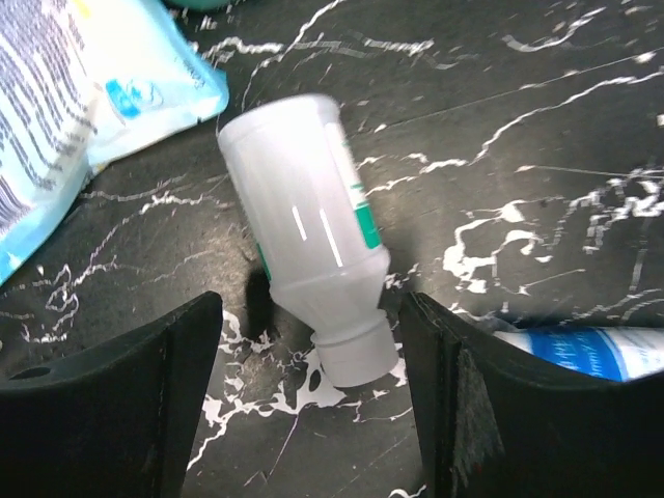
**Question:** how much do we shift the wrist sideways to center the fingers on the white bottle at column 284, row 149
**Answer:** left by 0.7 centimetres

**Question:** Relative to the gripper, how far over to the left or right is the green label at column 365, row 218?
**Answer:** right by 2.0 centimetres

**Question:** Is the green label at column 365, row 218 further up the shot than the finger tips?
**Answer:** yes

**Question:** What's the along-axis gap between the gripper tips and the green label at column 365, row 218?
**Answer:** 1.5 centimetres

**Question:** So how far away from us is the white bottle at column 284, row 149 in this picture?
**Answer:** 12.9 centimetres

